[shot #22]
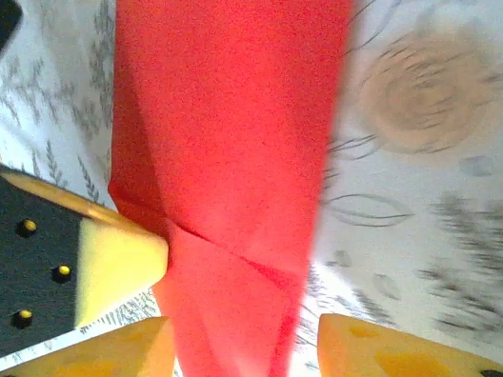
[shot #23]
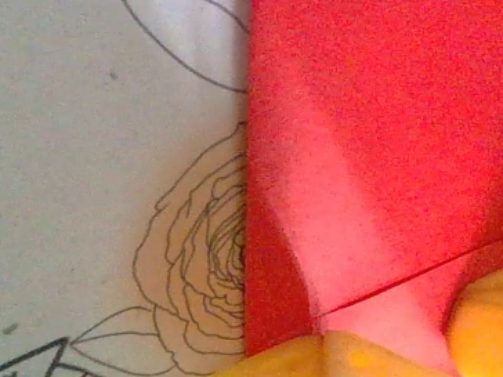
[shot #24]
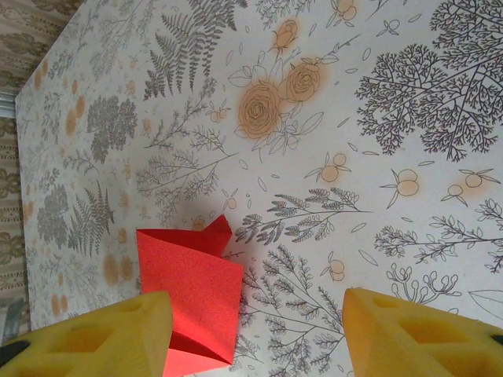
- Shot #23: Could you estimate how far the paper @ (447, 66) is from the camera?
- 0.081 metres.
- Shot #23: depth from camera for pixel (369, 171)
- 0.082 metres.
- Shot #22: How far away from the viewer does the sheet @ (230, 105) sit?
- 0.118 metres.
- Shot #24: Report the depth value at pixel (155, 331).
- 0.079 metres.
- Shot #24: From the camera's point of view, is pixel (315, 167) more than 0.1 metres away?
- Yes.
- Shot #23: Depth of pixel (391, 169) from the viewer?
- 0.084 metres.
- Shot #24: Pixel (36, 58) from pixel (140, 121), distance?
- 0.417 metres.
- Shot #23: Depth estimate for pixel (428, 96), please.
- 0.082 metres.
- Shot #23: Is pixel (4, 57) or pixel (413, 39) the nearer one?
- Pixel (4, 57).
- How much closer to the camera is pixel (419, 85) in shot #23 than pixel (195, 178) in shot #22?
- 0.051 metres.
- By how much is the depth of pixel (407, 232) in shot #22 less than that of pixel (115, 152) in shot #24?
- 0.286 metres.
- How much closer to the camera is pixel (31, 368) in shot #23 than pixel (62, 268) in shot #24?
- 0.422 metres.
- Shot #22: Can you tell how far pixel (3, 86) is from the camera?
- 0.212 metres.
